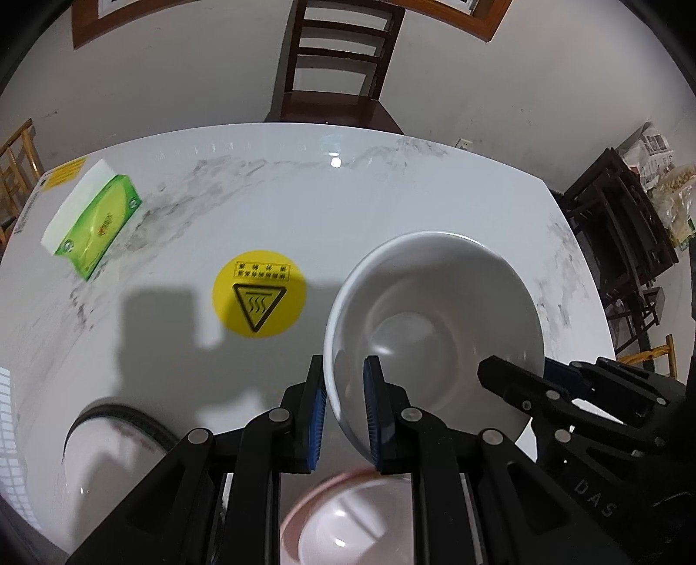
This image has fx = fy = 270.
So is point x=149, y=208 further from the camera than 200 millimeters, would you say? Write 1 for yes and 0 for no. 1
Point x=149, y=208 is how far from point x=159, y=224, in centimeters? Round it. 4 centimeters.
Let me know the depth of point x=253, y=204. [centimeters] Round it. 31 centimeters.
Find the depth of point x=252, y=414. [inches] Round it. 8 inches.
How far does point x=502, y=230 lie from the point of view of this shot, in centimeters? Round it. 39 centimeters.
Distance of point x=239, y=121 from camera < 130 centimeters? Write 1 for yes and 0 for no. 1
